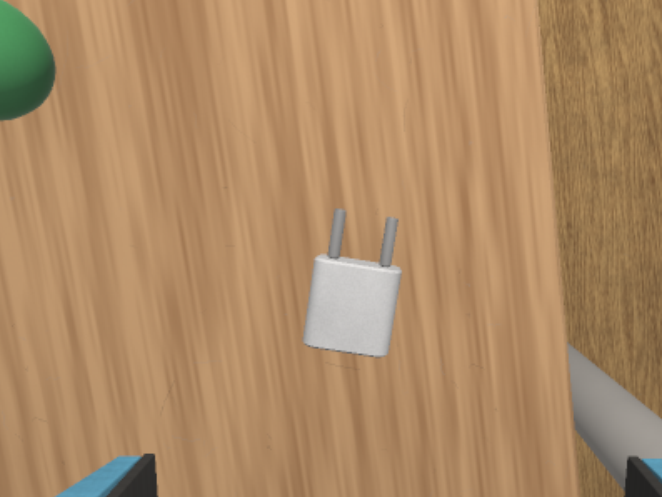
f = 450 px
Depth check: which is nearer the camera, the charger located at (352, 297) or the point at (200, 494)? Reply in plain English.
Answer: The charger located at (352, 297), I think.
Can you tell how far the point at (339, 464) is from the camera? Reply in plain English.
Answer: 18.1 centimeters or so.
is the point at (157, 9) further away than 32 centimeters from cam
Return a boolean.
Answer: false
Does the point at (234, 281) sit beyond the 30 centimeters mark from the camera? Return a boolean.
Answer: false
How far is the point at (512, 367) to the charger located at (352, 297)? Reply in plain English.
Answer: Close to 7.0 centimeters.
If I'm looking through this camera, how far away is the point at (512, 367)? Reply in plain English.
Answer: Roughly 16.7 centimeters from the viewpoint.
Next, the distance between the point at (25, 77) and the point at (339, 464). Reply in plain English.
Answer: It comes to 17.2 centimeters.
